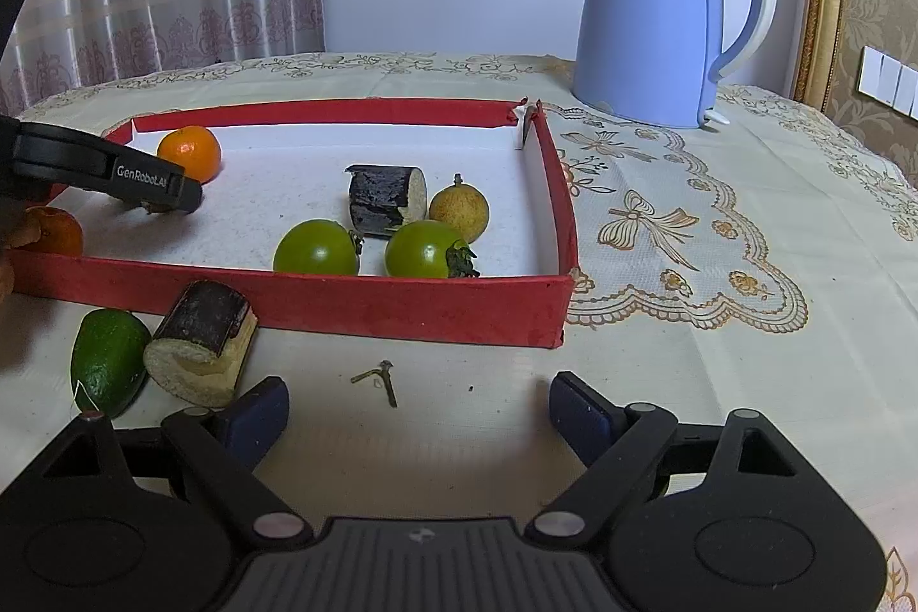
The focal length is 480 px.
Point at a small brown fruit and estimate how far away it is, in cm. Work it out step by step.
Pixel: (461, 206)
Opposite edges: (439, 191), (483, 230)
Size in pixels = sqrt((483 - 439)**2 + (230 - 191)**2) = 59 px
True size ~ 2.8 cm
Distance from the camera = focal length * true size / size in pixels = 480 * 2.8 / 59 = 22.8 cm
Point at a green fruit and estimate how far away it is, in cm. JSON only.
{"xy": [105, 370], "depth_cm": 14.1}
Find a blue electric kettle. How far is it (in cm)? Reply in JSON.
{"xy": [653, 61], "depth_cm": 37.0}
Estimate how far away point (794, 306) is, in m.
0.192
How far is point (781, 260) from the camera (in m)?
0.223
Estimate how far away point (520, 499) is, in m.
0.129
